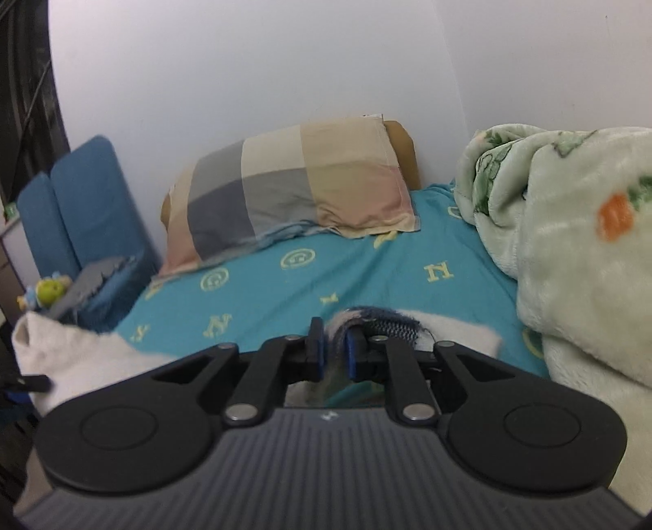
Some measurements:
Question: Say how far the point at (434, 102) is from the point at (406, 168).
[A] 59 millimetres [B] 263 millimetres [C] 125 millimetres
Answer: B

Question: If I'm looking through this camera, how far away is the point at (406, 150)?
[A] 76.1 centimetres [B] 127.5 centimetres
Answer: A

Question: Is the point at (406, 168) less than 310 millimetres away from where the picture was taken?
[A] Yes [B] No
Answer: B

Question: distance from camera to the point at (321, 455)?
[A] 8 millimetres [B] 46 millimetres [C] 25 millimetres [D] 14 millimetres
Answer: B

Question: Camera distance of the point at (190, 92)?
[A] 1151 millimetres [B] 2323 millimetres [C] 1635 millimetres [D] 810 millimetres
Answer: D

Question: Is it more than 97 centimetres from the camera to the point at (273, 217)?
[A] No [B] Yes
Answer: A

